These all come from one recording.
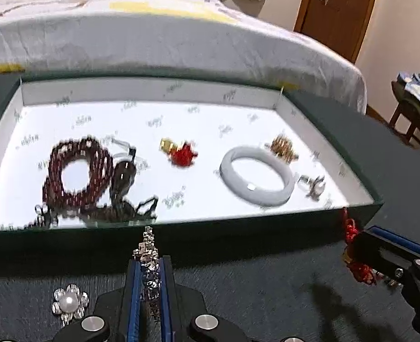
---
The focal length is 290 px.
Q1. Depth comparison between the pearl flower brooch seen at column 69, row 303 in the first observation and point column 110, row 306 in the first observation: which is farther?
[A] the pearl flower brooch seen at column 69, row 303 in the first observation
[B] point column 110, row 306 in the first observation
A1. A

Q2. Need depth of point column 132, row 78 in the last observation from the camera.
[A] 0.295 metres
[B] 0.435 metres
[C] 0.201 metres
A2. A

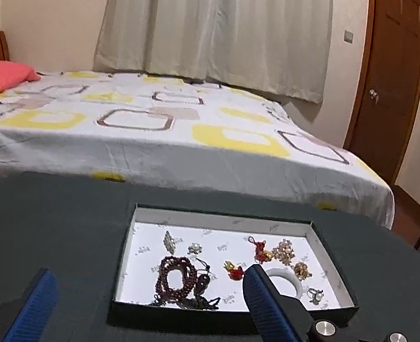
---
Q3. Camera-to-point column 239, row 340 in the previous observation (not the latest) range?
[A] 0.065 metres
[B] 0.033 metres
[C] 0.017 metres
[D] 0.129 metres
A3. A

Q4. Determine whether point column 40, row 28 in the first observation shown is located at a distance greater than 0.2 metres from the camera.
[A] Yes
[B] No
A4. A

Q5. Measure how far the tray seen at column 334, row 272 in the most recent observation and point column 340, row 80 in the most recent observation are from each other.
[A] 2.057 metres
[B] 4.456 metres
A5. A

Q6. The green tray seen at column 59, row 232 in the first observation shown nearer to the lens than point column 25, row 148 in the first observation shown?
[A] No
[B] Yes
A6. B

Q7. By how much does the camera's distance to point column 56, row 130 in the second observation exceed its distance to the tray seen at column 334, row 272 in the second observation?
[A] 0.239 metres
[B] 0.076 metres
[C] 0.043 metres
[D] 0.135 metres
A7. A

